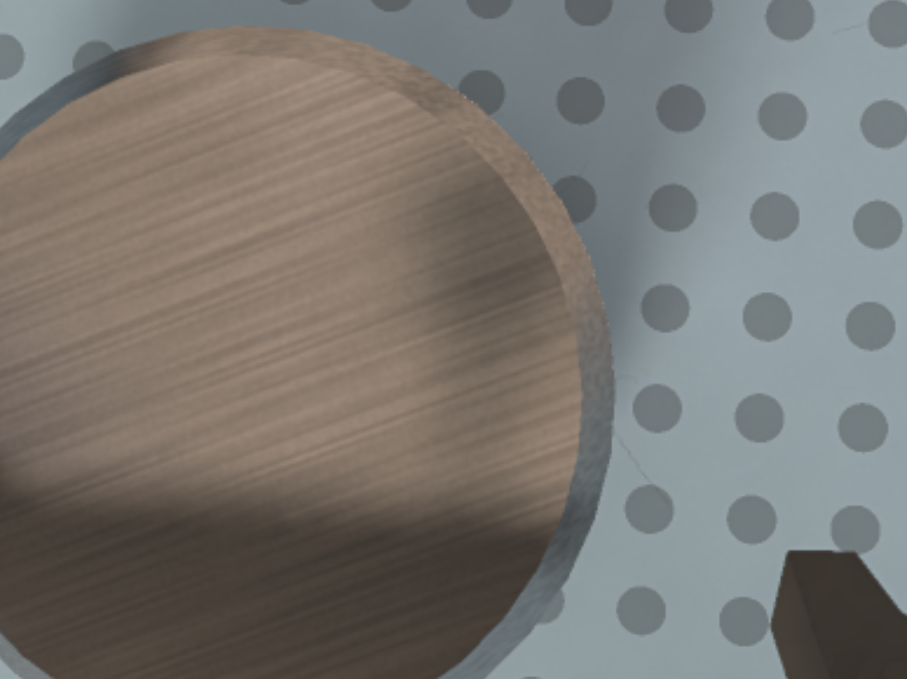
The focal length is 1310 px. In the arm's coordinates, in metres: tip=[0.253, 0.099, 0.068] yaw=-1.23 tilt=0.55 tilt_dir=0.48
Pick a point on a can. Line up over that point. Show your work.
Can: at (251, 394)
Going straight down, the gripper lands at: (304, 532)
Gap right in the image ≈ -0.006 m
Gap up in the image ≈ 0.015 m
Image right, in the arm's axes = (cos(yaw), sin(yaw)) = (cos(-1.23), sin(-1.23)) = (0.334, -0.942)
Image up, in the arm's axes = (-sin(yaw), cos(yaw)) = (0.942, 0.334)
Move = gap right × image right + gap up × image up = -0.006 × (0.334, -0.942) + 0.015 × (0.942, 0.334) = (0.012, 0.011) m
Target = tip + move = (0.253, 0.099) + (0.012, 0.011) = (0.265, 0.110) m
Distance to move = √(0.012² + 0.011²) = 0.016 m
Lined up to begin with (within 0.02 m)? 0.016 < 0.02, so yes
